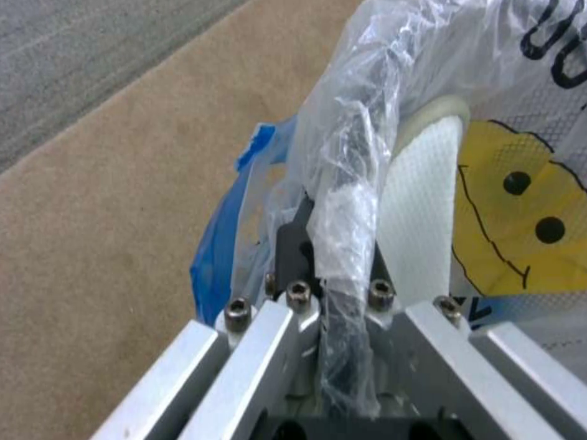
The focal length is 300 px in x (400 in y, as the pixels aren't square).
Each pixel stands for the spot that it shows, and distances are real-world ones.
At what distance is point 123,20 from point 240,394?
2.323 feet

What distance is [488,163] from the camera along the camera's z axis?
19.2cm

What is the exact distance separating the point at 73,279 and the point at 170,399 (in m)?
0.43

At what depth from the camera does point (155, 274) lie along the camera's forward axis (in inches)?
17.25

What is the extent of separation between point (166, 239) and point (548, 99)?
453 millimetres

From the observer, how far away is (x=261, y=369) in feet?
0.24

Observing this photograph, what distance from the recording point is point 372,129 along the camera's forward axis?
11.2 cm

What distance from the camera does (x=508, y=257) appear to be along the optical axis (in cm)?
20.7

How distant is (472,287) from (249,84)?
20.80 inches

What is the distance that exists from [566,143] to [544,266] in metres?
0.06

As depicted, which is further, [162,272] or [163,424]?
[162,272]

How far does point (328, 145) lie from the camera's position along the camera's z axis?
114 mm

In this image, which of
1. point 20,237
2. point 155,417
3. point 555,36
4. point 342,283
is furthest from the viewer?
point 20,237

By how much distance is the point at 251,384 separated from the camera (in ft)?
0.23

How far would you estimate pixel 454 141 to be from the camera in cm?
16.2

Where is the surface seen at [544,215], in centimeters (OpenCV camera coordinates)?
(15.7, -0.2, 18.7)

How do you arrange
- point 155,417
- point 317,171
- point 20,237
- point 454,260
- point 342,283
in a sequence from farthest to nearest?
1. point 20,237
2. point 454,260
3. point 317,171
4. point 342,283
5. point 155,417

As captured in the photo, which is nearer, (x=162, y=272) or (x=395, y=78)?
(x=395, y=78)

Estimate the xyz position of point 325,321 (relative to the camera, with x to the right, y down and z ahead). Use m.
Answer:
(0.011, 0.025, 0.098)

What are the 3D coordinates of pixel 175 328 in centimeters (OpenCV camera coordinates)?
(-16.4, 11.4, 42.0)

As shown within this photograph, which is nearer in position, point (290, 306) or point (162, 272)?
point (290, 306)

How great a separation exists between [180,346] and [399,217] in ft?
0.40

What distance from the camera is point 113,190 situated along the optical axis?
0.46 metres
